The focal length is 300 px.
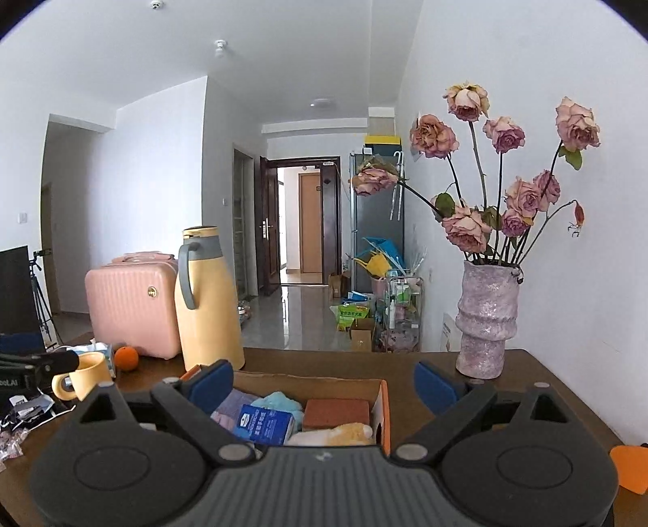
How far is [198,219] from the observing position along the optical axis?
2726mm

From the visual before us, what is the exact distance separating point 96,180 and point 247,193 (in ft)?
6.950

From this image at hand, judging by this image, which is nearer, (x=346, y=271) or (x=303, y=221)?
(x=346, y=271)

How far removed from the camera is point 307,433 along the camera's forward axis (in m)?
0.364

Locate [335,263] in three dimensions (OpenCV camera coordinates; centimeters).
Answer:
(17.7, -44.9, 489.3)

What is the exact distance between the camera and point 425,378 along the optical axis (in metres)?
0.126

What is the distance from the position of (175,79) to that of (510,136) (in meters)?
3.349

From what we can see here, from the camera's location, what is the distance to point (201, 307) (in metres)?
0.559

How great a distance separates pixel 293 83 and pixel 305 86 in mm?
158

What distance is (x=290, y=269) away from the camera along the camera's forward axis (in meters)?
5.276

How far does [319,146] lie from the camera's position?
175.87 inches

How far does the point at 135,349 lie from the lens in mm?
619

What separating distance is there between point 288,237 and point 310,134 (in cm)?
181.2

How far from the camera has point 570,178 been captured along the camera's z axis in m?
0.461

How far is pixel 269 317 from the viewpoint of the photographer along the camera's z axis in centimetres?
354.6

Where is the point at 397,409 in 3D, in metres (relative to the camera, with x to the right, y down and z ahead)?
(0.127, 0.207, 0.489)

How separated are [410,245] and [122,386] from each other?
2.548 metres

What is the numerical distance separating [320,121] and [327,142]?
0.425m

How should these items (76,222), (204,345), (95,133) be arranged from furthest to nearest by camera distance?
(76,222) → (95,133) → (204,345)

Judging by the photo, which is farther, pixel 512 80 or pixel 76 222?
pixel 76 222

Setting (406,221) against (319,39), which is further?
(406,221)

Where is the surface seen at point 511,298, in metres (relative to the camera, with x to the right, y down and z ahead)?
(0.362, 0.014, 0.504)

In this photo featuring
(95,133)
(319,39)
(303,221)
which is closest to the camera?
(319,39)
